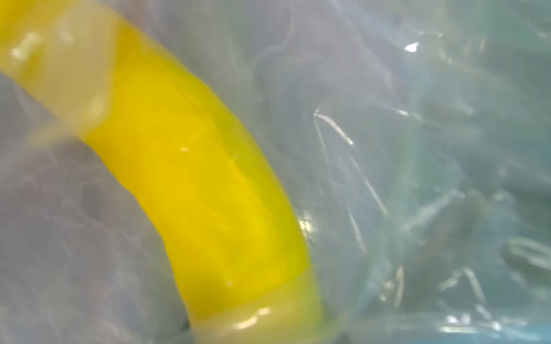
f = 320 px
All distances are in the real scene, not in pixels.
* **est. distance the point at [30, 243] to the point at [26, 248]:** 0.2 centimetres
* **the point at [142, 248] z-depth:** 11.9 centimetres
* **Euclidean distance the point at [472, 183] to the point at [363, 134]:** 4.9 centimetres
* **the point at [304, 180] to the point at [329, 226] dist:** 1.9 centimetres
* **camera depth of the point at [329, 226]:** 12.9 centimetres
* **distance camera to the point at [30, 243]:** 11.5 centimetres
